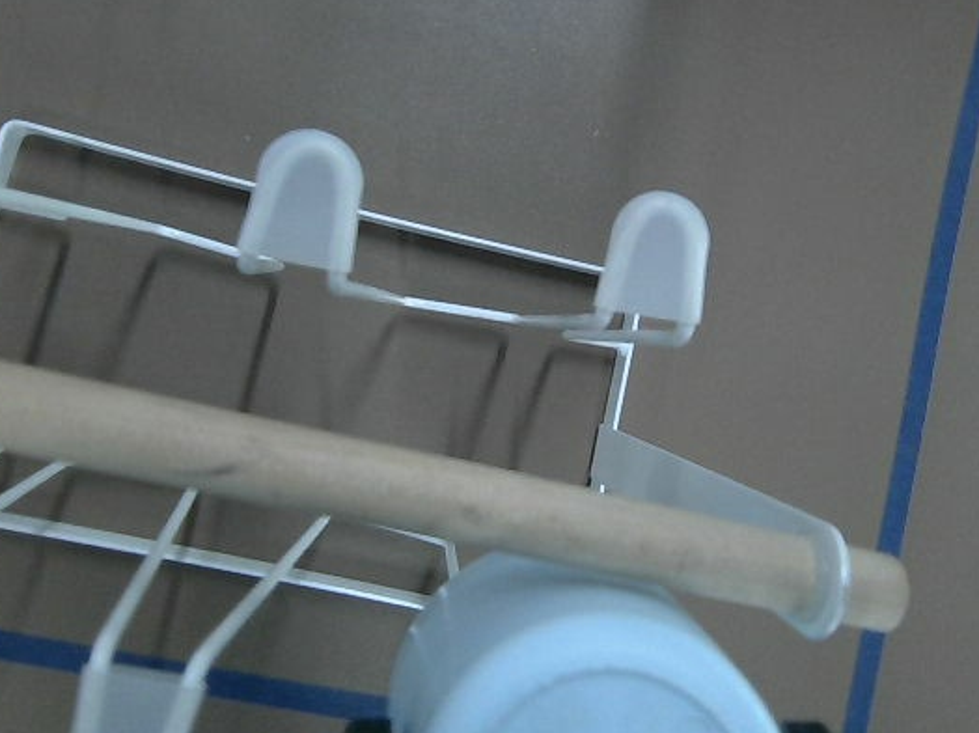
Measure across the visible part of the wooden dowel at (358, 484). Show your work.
Real size ~ 1.3 cm
Endpoints: (351, 519), (368, 441)
Apparent size = sqrt((368 - 351)**2 + (519 - 441)**2) = 80 px
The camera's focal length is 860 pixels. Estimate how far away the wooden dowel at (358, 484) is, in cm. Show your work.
Depth = focal length * real size / apparent size = 860 * 1.3 / 80 = 14.0 cm
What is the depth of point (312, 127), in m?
0.315
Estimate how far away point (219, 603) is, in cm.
30.0
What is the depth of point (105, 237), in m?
0.299
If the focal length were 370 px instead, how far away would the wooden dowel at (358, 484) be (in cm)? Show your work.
Depth = focal length * real size / apparent size = 370 * 1.3 / 80 = 6.0 cm
